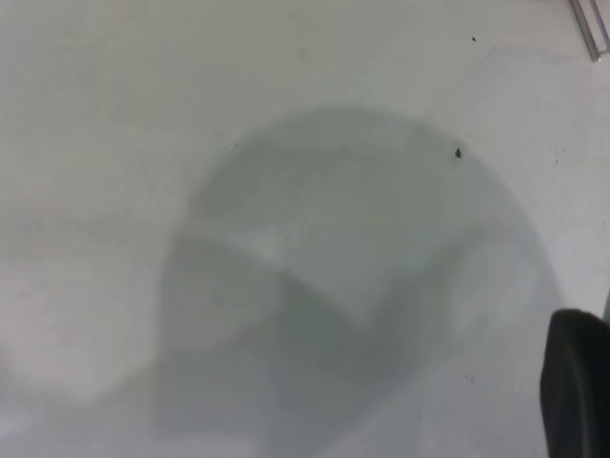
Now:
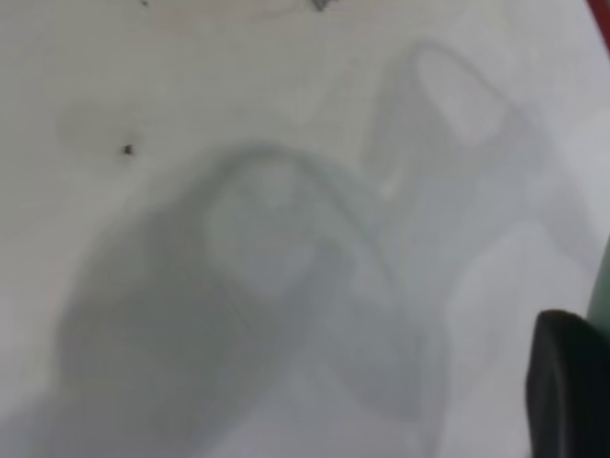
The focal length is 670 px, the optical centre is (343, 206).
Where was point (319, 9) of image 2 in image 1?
[593, 60]
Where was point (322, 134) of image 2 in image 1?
[588, 168]
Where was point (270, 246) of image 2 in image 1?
[544, 255]
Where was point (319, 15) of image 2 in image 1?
[593, 65]
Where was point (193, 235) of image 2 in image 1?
[492, 231]
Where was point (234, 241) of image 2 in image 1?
[519, 243]
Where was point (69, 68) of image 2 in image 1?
[423, 83]
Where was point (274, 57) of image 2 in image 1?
[558, 96]
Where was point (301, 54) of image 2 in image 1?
[577, 96]
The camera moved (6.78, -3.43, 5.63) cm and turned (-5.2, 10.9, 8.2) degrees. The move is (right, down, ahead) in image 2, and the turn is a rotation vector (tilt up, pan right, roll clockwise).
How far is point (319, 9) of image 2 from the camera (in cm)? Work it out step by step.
Match in image 1: (593, 60)
Lens distortion: small
Without the rotation = (593, 60) rotated by (5.2, -10.9, -8.2) degrees = (434, -21)
Shift in x = 434 - 319 = 115 px
Pixels from centre = 434 - 343 = 91 px
Depth = (focal length · move right - pixels from centre · move ahead) / shift = (670 · 6.78 - 91 · 5.63) / 115 = (4542.6 - 512.33) / 115 = 4030.27 / 115 = 35.0 cm
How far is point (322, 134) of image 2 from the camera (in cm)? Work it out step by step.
Match in image 1: (588, 168)
Lens distortion: small
Without the rotation = (588, 168) rotated by (5.2, -10.9, -8.2) degrees = (442, 85)
Shift in x = 442 - 322 = 120 px
Pixels from centre = 442 - 343 = 99 px
Depth = (focal length · move right - pixels from centre · move ahead) / shift = (670 · 6.78 - 99 · 5.63) / 120 = (4542.6 - 557.37) / 120 = 3985.23 / 120 = 33.2 cm
